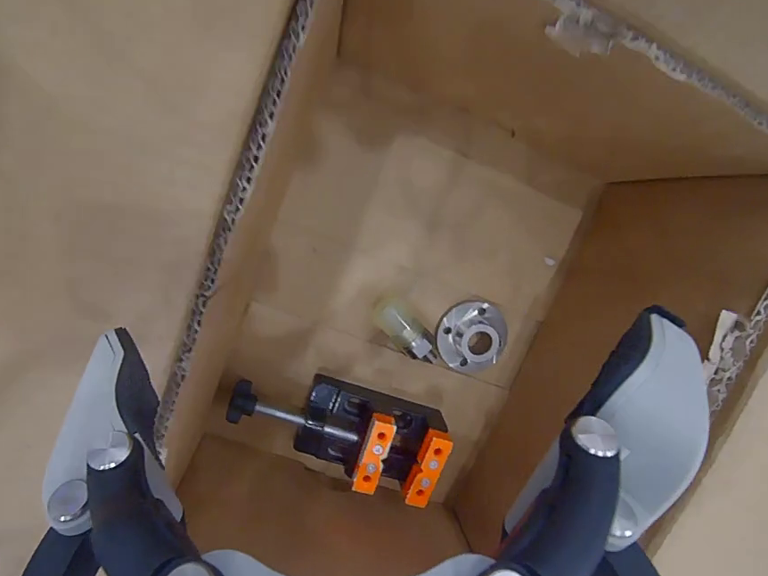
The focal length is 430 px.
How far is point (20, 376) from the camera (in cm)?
13.3
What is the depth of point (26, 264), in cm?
12.2
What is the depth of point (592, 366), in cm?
26.9
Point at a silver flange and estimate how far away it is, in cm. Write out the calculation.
Location: (473, 331)
Edges: (471, 300), (471, 372)
Apparent span = 372 - 300 = 72 px
Real span ~ 5.8 cm
Distance = focal length * real span / apparent span = 430 * 5.8 / 72 = 34.6 cm
